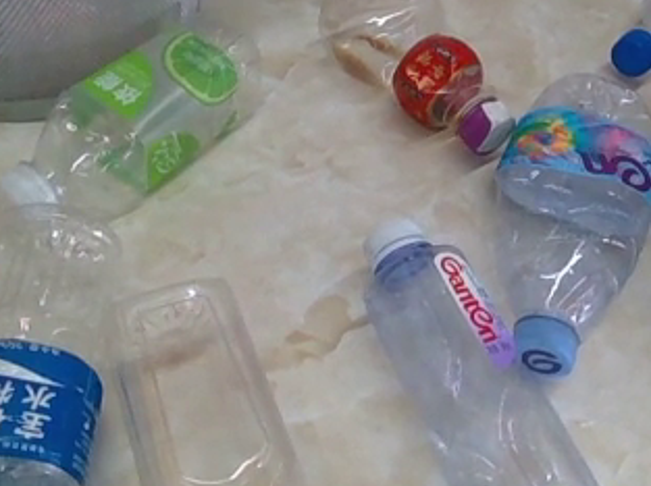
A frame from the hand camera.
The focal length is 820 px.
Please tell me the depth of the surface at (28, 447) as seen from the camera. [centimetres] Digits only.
31.2

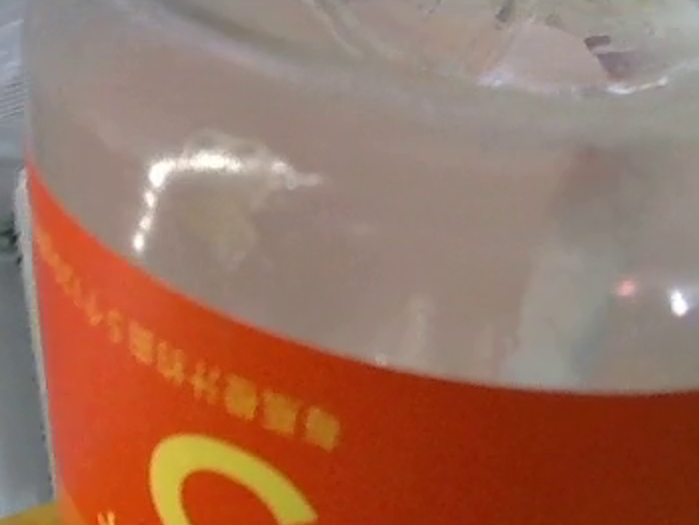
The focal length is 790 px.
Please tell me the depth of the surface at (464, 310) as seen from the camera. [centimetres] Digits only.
4.7

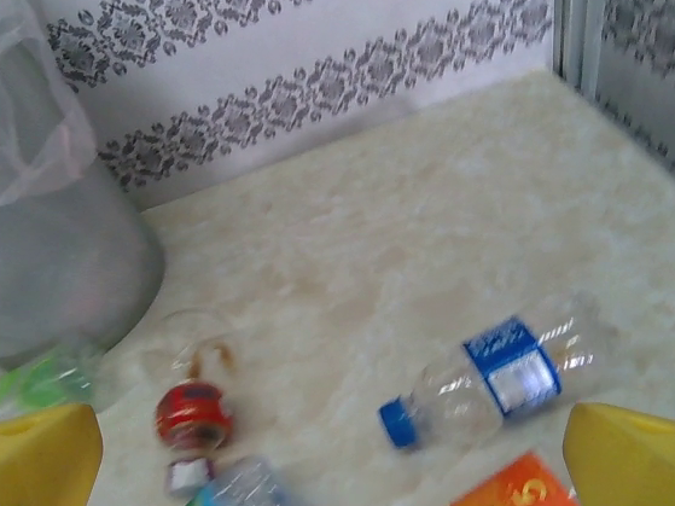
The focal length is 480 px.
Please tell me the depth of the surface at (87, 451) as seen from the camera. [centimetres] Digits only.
8.9

